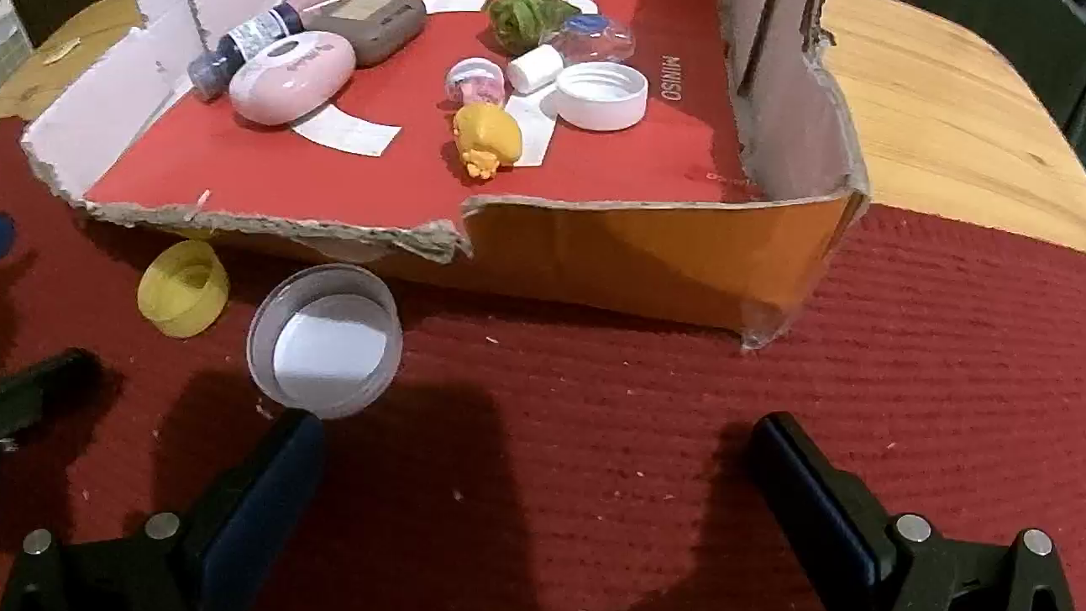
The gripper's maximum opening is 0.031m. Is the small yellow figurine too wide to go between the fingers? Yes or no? No
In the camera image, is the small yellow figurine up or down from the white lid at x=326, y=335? up
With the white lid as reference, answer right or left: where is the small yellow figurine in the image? right
